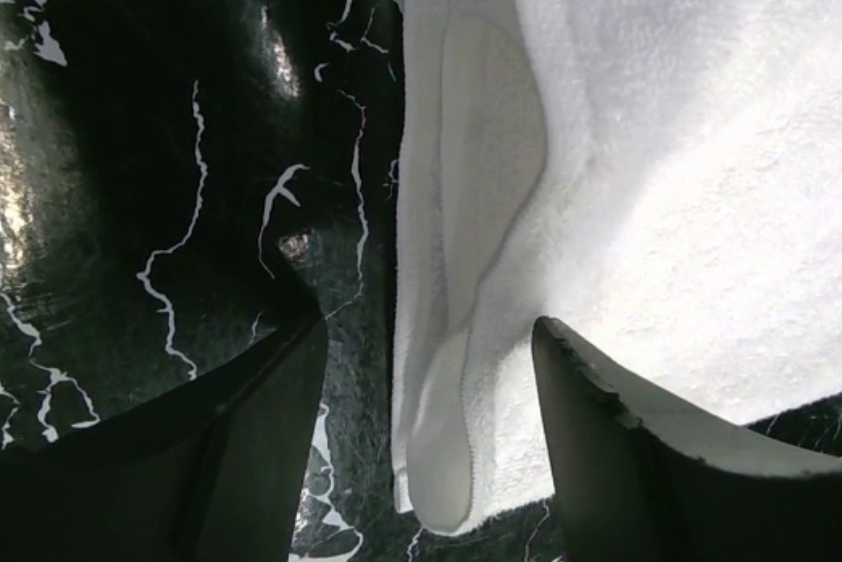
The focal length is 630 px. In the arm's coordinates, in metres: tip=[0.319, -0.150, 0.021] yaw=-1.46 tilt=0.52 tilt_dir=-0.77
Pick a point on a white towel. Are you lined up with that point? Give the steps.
White towel: pixel (676, 141)
Going straight down, the gripper lands at: (417, 323)
Gap right in the picture ~ 0.053 m
Gap up in the picture ~ 0.045 m
Picture right, in the arm's axes = (cos(yaw), sin(yaw)) = (cos(-1.46), sin(-1.46)) = (0.111, -0.994)
Picture up, in the arm's axes = (-sin(yaw), cos(yaw)) = (0.994, 0.111)
Move = gap right * picture right + gap up * picture up = 0.053 * (0.111, -0.994) + 0.045 * (0.994, 0.111) = (0.051, -0.048) m
Goal = tip + move = (0.319, -0.150) + (0.051, -0.048) = (0.370, -0.198) m
Length of the move = sqrt(0.051**2 + (-0.048)**2) = 0.070 m
Lined up (within 0.02 m)? 0.070 >= 0.02, so no
